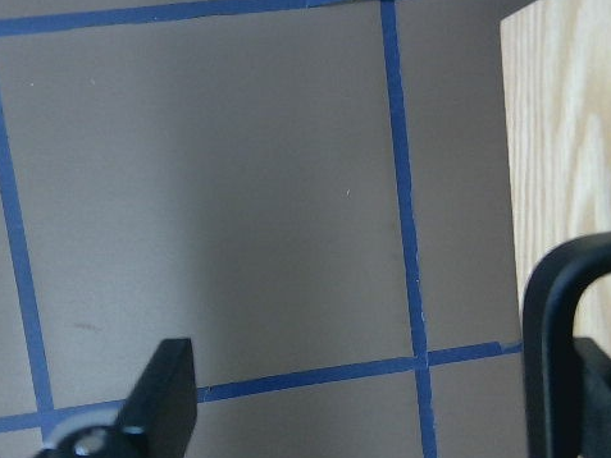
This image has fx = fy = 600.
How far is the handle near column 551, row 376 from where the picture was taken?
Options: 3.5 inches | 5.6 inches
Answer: 5.6 inches
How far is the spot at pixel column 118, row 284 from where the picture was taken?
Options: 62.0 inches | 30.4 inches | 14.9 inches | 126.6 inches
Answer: 14.9 inches
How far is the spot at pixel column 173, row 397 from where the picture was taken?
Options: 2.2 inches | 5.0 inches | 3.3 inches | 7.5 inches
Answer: 5.0 inches
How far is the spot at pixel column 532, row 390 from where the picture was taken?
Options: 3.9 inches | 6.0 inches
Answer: 6.0 inches
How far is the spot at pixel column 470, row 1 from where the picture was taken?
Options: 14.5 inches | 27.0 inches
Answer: 14.5 inches
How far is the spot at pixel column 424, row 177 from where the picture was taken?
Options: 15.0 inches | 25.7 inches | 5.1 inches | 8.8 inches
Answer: 15.0 inches
